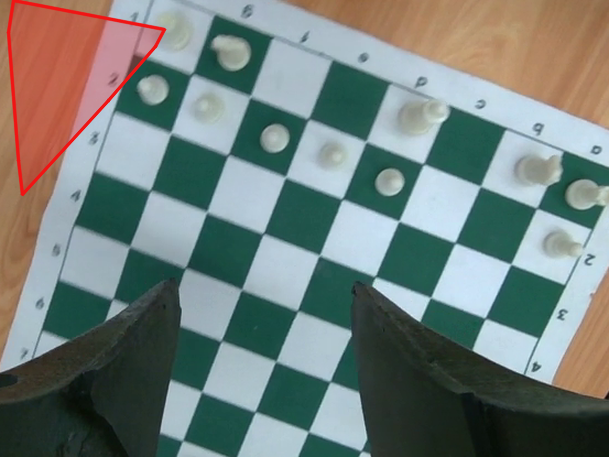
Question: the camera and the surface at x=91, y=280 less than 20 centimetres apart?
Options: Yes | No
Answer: No

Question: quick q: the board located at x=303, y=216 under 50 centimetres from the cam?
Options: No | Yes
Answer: Yes

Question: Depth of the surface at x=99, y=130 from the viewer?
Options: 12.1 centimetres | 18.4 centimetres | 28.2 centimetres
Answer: 28.2 centimetres

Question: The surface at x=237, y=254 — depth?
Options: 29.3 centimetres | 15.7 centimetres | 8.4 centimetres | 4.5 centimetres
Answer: 29.3 centimetres

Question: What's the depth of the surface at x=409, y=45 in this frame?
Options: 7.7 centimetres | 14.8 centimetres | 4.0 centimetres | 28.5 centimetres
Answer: 28.5 centimetres

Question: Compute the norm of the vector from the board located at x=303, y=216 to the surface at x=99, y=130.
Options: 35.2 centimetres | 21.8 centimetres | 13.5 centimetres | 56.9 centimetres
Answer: 13.5 centimetres

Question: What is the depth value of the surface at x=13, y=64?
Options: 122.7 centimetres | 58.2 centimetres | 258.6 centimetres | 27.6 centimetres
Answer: 27.6 centimetres

